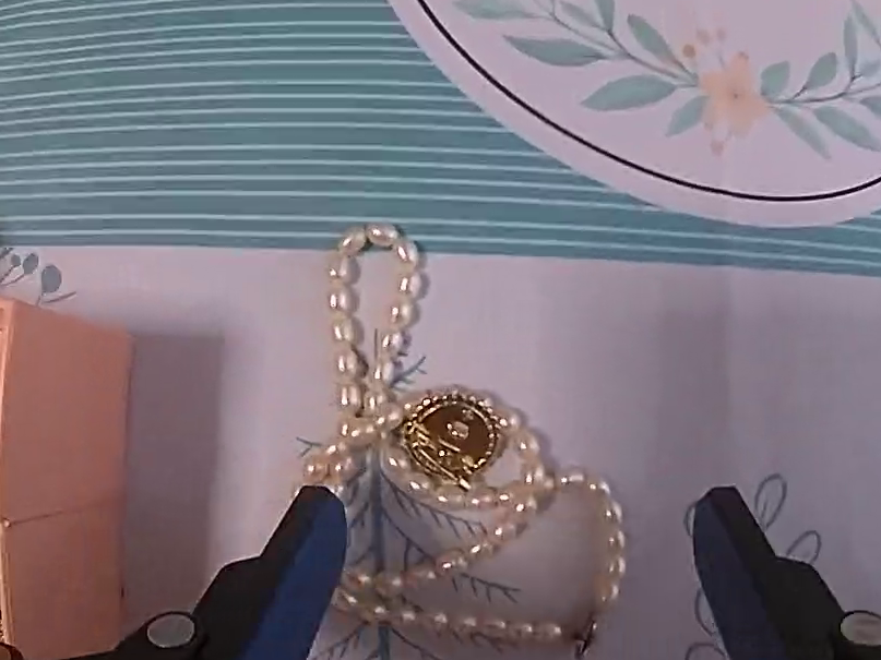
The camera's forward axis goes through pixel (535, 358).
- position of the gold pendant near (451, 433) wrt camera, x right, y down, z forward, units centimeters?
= (-1.5, 2.5, 14.0)
